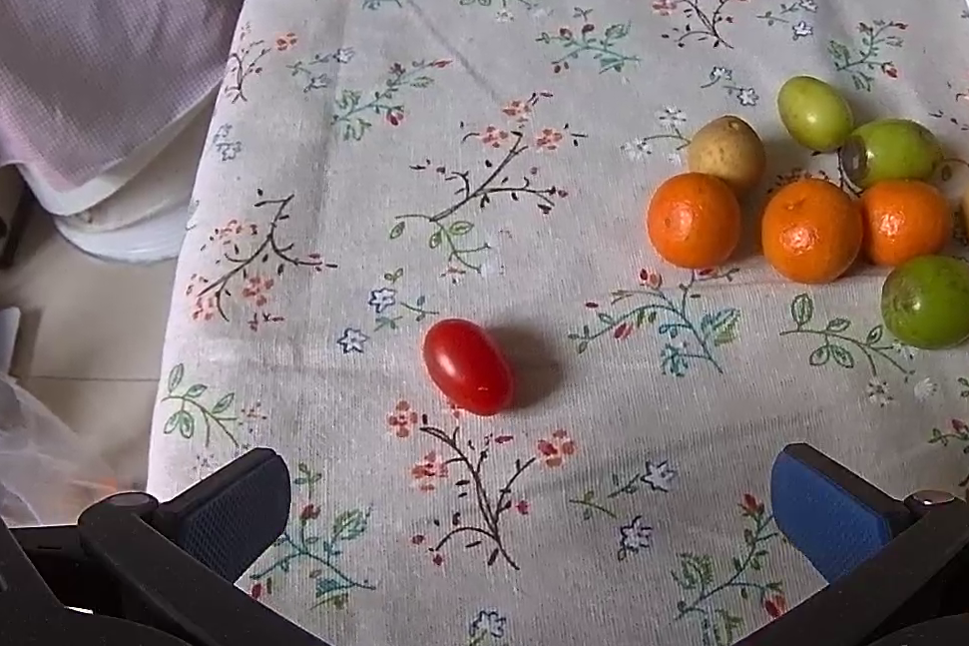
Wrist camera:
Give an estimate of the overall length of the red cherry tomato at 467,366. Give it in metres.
around 0.030 m

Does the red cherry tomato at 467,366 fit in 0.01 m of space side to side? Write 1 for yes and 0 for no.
0

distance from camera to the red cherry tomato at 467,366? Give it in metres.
0.204 m, roughly.

